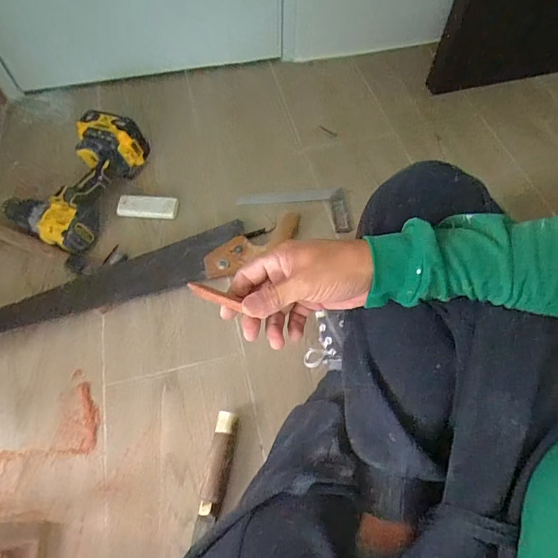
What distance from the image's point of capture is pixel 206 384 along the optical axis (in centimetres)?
56.0

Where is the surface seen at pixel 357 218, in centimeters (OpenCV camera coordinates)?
(14.6, -11.4, 72.7)

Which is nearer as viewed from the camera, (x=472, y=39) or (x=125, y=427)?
(x=125, y=427)

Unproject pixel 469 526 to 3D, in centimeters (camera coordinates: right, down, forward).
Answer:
(16.5, 21.4, 34.2)

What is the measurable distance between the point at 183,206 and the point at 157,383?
0.326 m

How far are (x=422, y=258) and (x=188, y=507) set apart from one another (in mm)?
411

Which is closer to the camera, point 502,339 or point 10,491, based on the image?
point 502,339

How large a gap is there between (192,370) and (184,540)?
20.4 centimetres

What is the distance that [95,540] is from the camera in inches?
18.79

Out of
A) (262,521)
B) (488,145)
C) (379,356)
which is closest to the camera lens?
(262,521)

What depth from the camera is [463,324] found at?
1.352 feet

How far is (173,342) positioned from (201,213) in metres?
0.259

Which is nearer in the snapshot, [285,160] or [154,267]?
[154,267]

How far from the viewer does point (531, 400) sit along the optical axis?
37.8 cm

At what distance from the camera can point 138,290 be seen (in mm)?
631

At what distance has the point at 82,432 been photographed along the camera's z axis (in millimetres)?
536

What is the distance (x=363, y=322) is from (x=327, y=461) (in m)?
0.152

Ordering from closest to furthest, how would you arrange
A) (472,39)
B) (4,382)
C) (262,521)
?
1. (262,521)
2. (4,382)
3. (472,39)

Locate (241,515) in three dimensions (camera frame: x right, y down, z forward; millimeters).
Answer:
(-37, 228, 384)

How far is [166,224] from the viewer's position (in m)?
0.711

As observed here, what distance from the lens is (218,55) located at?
1.042 metres

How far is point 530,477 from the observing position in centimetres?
35.4

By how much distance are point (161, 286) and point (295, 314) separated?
0.999ft
